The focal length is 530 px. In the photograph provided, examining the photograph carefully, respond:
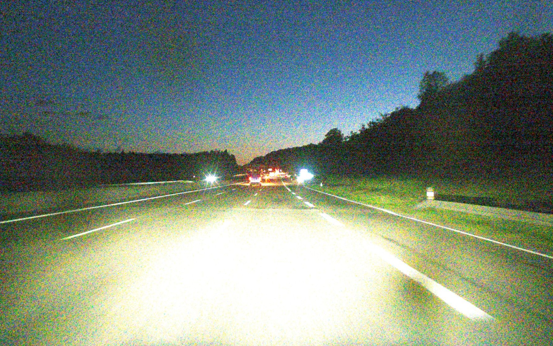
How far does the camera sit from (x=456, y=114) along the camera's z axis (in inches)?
1698

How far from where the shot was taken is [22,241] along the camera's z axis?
42.6 ft

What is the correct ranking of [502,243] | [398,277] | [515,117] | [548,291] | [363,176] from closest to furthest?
[548,291]
[398,277]
[502,243]
[515,117]
[363,176]

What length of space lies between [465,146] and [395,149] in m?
19.7

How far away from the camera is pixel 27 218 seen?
20.1 meters

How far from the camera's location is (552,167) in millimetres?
21612

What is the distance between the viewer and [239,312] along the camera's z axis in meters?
6.30

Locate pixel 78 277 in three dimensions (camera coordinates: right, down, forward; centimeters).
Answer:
(-316, 158, 842)

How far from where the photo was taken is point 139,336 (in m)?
5.35

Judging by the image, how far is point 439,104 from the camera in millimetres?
52116

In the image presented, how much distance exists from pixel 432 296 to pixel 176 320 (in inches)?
137

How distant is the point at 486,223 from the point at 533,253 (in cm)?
645

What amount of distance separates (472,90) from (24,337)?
168 feet

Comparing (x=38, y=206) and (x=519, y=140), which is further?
(x=519, y=140)

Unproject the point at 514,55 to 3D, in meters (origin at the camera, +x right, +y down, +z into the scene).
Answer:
(23.65, -11.10, 52.19)

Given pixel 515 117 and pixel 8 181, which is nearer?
pixel 515 117

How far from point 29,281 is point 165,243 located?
15.7 feet

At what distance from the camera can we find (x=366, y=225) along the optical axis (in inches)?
705

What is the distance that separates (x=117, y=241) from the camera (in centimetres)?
1318

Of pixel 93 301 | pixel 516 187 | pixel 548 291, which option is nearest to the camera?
pixel 93 301

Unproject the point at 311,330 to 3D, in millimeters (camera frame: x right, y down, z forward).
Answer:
(372, 1588, 5550)

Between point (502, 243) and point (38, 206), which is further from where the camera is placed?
point (38, 206)

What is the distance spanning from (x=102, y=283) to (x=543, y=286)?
6.66 meters
